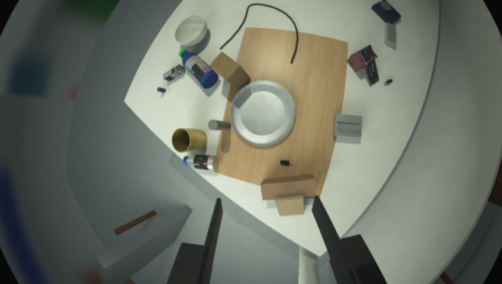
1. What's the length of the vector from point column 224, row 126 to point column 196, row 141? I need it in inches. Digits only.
3.4
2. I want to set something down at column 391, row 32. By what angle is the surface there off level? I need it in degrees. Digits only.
1
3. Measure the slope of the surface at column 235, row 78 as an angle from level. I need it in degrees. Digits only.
90
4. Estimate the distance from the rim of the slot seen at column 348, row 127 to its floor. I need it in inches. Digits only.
0.3
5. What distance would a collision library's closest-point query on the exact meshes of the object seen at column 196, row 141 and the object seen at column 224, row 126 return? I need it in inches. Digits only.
2.2
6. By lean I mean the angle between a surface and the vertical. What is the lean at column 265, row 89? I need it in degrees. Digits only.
78
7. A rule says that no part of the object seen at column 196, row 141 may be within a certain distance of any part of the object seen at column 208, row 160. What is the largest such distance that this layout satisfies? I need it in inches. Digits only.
0.5
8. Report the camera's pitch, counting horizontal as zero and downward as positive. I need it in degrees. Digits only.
76
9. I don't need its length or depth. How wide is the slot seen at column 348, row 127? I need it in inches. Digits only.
1.1
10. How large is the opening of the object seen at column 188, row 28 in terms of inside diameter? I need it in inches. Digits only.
4.4
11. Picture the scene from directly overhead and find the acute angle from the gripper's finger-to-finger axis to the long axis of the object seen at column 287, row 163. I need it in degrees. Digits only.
7
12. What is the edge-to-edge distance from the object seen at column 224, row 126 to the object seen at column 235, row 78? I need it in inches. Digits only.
3.7
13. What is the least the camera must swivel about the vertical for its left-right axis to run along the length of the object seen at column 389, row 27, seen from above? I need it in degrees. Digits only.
71
